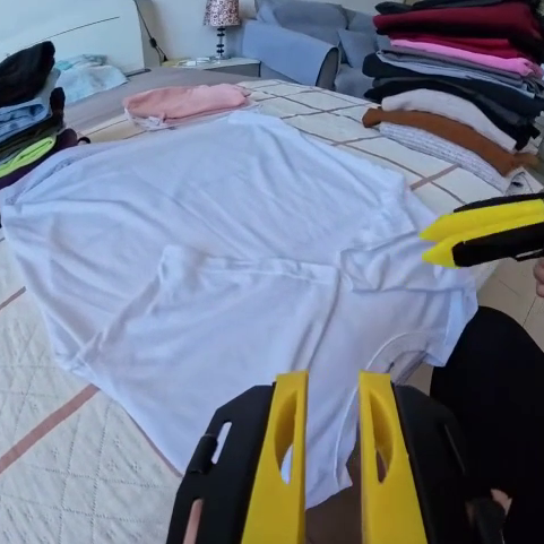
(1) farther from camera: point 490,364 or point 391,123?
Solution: point 391,123
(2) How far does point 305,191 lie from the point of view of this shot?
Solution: 45.1 centimeters
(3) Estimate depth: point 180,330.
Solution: 26.6 centimeters
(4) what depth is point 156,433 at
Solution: 20.5 centimeters
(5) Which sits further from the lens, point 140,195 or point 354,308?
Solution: point 140,195
